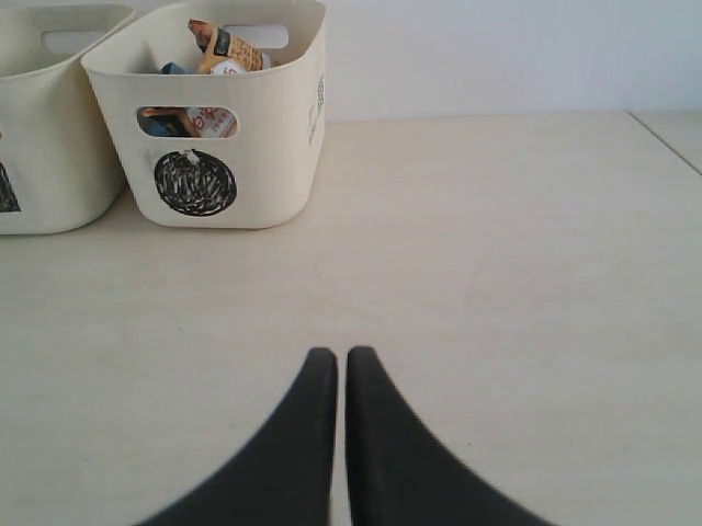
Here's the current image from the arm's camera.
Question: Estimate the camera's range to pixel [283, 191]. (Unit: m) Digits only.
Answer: 0.458

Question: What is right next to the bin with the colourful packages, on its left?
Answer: Another cream-coloured bin

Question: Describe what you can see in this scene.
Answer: Two cream-coloured bins with handle holes stand at the back left of a pale, wood-look surface, and the left one is cut off by the edge of the photo. The right bin holds some colourful packages and has a black scribbled circle on its front. The rest of the surface is mostly clear, with the dark gripper fingers at the bottom and a plain pale wall behind.

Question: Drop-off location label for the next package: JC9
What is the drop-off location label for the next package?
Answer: The drop-off location label for the next package is JC9.

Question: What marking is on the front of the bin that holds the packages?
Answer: A black scribbled-in circle

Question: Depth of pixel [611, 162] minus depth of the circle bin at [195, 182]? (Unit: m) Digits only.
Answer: 0.121

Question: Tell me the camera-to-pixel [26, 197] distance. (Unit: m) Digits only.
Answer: 0.445

